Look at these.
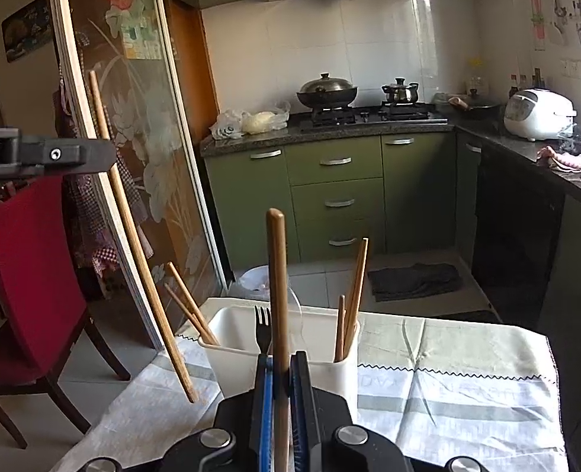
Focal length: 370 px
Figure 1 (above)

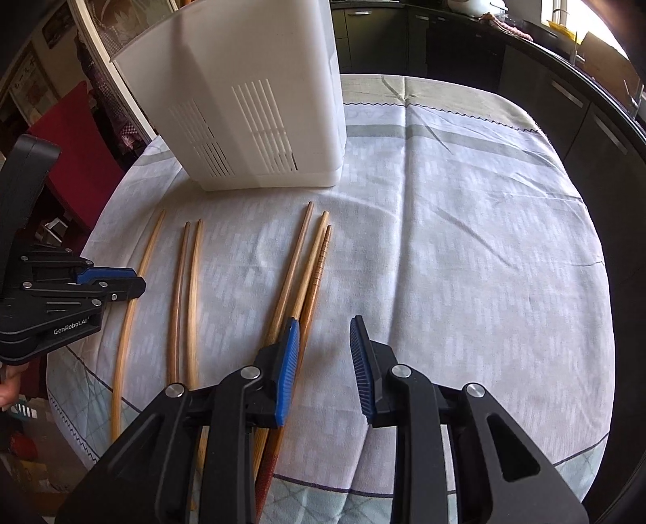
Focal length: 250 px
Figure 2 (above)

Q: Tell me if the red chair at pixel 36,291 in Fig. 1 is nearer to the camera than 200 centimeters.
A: yes
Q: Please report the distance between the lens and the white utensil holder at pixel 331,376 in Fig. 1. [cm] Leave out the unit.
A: 28.2
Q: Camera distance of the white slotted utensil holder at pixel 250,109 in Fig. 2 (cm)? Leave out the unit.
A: 12.3
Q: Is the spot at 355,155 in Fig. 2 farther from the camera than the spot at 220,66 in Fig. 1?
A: no
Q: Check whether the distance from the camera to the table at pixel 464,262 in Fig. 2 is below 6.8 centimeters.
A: no
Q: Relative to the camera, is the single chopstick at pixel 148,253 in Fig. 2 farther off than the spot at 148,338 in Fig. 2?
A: yes
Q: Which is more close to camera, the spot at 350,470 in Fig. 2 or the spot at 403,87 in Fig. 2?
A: spot at 350,470 in Fig. 2
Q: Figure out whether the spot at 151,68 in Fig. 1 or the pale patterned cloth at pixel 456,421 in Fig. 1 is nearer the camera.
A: pale patterned cloth at pixel 456,421 in Fig. 1
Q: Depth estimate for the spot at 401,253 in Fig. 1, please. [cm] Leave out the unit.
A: 196.4
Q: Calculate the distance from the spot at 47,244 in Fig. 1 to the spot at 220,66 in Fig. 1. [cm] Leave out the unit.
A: 153.7
